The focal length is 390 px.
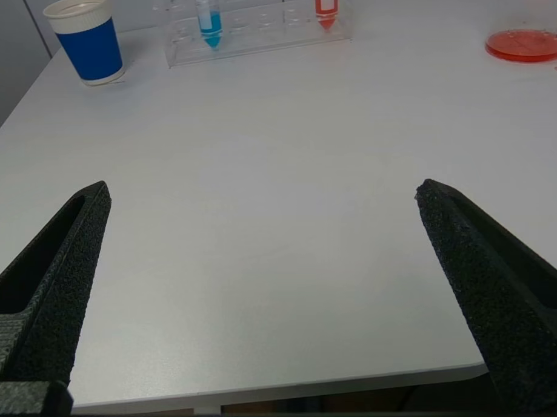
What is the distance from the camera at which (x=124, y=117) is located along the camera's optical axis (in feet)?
1.37

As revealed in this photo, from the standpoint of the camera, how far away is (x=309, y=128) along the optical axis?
37.4 centimetres

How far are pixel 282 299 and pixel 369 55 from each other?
35.0cm

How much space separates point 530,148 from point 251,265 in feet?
0.80

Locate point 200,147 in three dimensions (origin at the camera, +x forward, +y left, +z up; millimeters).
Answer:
(365, 74, 58)

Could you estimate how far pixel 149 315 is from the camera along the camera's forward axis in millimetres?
239

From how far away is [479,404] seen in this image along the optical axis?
213 millimetres

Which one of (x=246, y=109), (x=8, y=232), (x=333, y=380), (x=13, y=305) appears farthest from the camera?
(x=246, y=109)

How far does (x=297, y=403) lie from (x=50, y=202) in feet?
0.86

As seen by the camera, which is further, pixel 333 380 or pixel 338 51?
pixel 338 51

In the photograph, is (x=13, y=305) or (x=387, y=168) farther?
(x=387, y=168)

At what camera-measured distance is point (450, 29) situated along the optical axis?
1.673 feet

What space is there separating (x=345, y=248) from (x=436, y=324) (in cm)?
7.0

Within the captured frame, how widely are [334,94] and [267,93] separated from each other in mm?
72

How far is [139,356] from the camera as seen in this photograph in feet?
0.72

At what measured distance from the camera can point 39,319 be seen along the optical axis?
0.07m

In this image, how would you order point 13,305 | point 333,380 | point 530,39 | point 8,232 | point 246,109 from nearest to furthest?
point 13,305
point 333,380
point 8,232
point 246,109
point 530,39

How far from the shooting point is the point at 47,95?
486 millimetres

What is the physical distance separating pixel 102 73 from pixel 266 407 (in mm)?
446

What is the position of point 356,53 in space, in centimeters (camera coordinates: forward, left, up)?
(48.2, -9.3, 18.7)

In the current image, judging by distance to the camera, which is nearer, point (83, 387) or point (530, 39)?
point (83, 387)

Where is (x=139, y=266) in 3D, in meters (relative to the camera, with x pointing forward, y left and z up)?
(0.267, 0.098, -0.041)

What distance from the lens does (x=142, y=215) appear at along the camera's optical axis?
303 mm
